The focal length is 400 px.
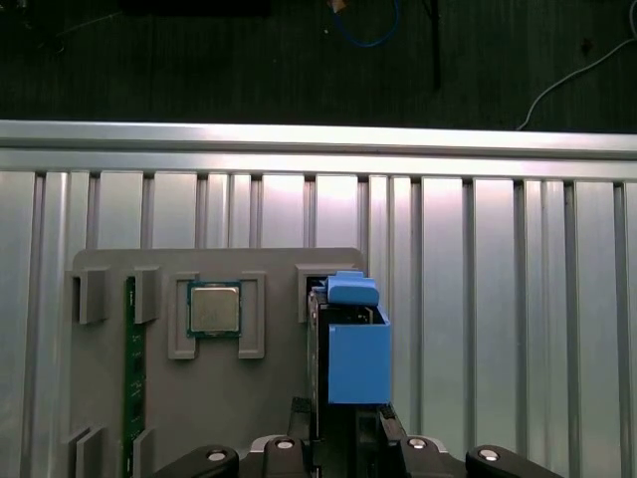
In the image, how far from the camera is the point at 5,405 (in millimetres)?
275

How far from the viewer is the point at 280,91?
3.647 ft

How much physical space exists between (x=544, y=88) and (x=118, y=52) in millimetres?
1242

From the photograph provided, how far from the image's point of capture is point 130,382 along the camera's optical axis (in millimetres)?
253

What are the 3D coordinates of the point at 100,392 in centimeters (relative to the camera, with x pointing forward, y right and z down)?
(26.9, -15.1, 10.3)

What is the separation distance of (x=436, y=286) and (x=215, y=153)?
19.1cm

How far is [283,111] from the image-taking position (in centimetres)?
110.8

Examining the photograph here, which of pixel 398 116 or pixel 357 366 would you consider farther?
pixel 398 116

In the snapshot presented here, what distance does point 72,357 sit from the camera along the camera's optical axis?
27.1 cm

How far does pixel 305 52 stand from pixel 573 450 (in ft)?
3.649

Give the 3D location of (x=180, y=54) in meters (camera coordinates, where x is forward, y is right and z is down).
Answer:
(1.108, -0.392, -0.537)

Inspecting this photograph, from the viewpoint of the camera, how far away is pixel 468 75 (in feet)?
3.758

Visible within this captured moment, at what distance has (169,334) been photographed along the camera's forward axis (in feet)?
0.872

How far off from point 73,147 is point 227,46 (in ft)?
3.155

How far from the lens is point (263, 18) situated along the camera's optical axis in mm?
1123

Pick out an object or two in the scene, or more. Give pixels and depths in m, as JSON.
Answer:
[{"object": "disk", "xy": [357, 359], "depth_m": 0.123}]

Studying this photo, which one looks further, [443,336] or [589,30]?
[589,30]

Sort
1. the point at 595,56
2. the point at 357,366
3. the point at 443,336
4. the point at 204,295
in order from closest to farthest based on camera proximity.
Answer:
the point at 357,366 → the point at 204,295 → the point at 443,336 → the point at 595,56
